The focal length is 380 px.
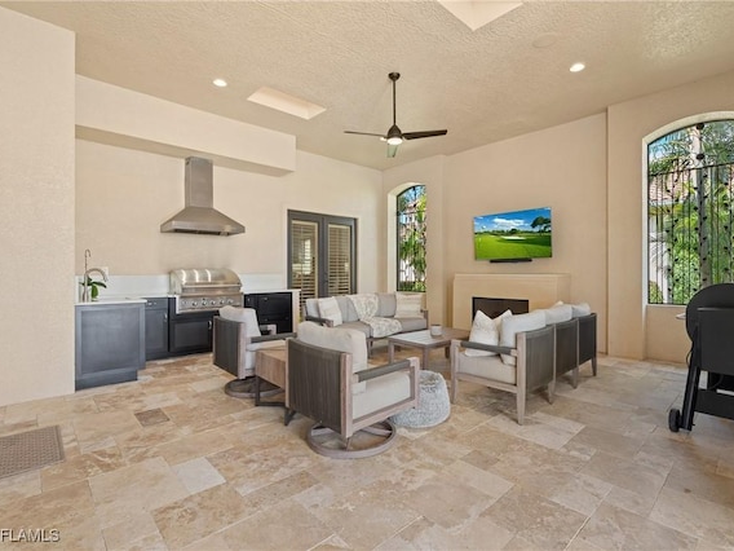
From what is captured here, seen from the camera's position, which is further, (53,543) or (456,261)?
(456,261)

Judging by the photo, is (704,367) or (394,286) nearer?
(704,367)

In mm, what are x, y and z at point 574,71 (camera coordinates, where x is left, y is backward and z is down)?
(-2352, -4201, -2301)

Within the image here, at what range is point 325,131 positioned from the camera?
20.3ft

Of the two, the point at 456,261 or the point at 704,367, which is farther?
the point at 456,261

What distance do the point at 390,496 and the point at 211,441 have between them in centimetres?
145

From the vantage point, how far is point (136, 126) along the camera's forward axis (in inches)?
196

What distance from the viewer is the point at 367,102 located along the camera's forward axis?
5091 mm

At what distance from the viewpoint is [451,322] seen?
7.24 m

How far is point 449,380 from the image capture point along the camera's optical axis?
4.12 m

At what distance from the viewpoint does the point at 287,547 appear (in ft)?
5.61

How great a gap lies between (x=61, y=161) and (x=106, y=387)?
7.56 ft

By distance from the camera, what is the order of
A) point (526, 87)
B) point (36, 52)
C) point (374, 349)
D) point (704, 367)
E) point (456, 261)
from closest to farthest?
1. point (704, 367)
2. point (36, 52)
3. point (526, 87)
4. point (374, 349)
5. point (456, 261)

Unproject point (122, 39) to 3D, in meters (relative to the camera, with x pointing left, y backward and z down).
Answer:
(2.38, -3.83, -2.30)

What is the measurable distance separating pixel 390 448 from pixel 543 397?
1830 millimetres

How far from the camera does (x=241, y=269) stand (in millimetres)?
6637

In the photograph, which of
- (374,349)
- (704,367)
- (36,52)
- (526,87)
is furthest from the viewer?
(374,349)

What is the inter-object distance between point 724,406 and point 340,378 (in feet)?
9.37

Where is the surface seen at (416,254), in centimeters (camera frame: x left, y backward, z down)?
(-109, -820, -46)

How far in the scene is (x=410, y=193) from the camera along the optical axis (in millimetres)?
8448

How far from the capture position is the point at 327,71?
170 inches

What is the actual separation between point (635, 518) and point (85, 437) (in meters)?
3.56

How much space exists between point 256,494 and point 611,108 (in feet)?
20.0
